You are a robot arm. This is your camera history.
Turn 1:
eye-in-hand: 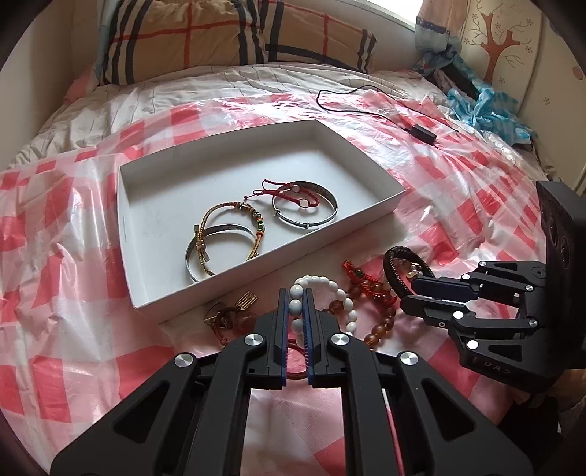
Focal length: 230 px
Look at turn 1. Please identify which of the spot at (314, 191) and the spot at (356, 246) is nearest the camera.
The spot at (356, 246)

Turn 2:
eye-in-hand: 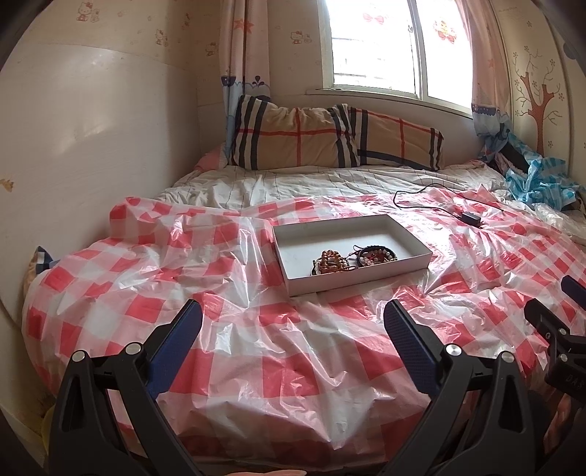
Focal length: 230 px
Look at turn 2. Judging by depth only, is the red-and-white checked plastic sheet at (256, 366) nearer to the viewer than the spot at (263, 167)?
Yes

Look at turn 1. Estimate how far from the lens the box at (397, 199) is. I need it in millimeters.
239 millimetres

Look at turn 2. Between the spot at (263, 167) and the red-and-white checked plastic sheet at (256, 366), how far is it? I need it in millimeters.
978 millimetres

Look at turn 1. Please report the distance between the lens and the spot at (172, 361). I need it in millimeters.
64 millimetres

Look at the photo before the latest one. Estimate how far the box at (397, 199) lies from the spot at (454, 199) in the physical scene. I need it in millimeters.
140 millimetres

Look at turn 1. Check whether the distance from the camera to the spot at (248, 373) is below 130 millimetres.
Yes

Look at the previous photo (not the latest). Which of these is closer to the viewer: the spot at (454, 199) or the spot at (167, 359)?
The spot at (167, 359)

